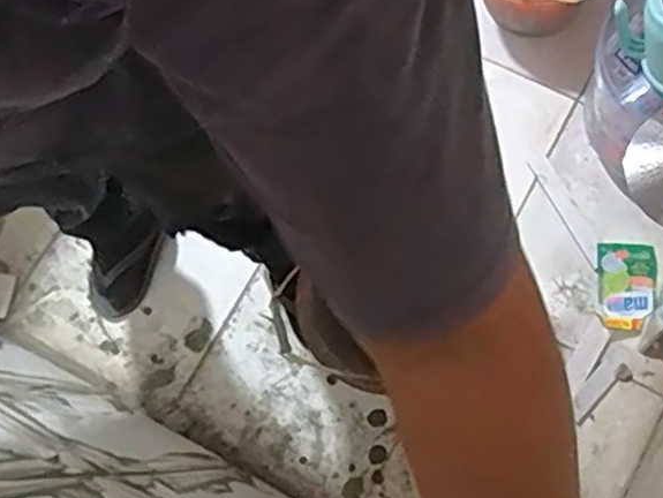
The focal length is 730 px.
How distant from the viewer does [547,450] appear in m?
0.30

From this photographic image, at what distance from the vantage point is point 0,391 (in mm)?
999

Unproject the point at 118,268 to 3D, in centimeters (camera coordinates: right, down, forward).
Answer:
(-34.9, 3.4, 134.5)

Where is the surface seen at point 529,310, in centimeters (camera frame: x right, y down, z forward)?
(8.3, 2.6, 29.0)

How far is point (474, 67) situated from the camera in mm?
235

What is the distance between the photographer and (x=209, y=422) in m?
1.24

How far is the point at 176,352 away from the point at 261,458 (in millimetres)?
233

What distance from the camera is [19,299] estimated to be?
1.40 m

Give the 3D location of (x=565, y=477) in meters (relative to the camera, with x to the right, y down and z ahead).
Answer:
(0.105, 0.102, 0.307)

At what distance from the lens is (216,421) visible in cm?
123.5

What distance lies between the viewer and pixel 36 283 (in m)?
1.40

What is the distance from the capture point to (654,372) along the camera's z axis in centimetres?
107.5

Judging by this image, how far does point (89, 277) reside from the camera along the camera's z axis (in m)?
1.37
